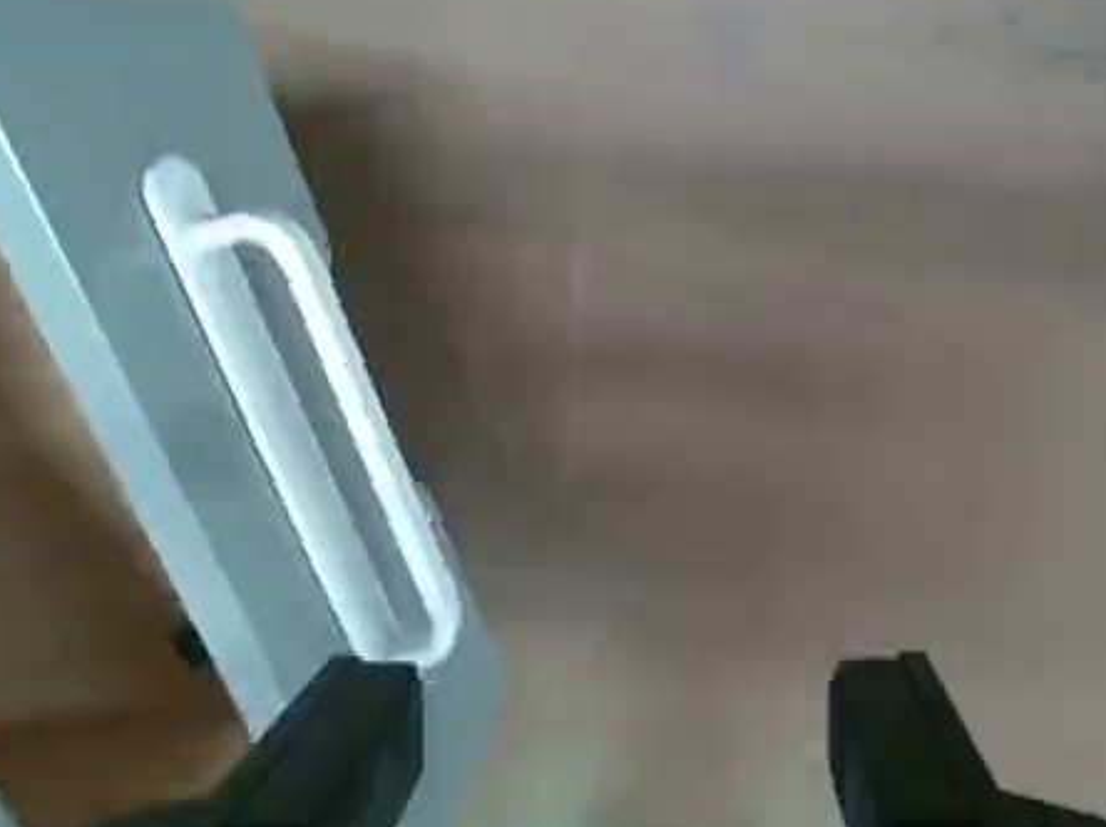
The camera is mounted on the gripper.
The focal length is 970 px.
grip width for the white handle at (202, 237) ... 1.5 in
